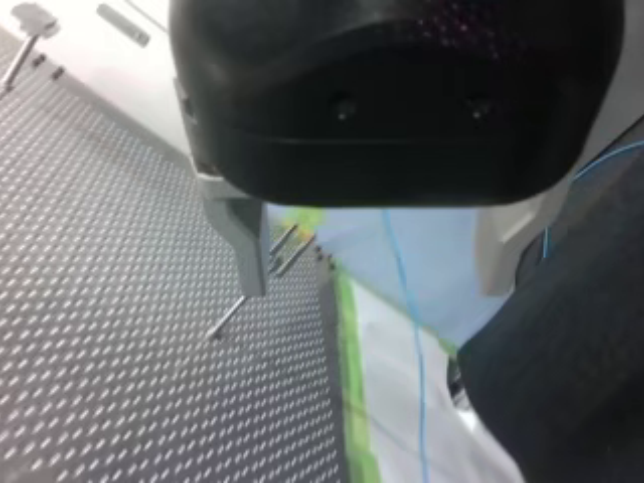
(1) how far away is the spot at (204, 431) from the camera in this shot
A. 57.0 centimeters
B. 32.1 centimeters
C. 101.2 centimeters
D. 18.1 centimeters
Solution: A
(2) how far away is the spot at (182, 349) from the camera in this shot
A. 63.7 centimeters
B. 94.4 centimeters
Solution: A
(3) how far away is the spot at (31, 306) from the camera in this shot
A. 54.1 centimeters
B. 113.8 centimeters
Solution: A
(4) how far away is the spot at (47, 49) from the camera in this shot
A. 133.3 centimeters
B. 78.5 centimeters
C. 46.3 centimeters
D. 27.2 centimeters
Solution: A
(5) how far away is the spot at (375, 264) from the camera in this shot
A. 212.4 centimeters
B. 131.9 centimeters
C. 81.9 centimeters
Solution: B
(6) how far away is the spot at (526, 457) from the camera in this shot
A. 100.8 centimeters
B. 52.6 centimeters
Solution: A
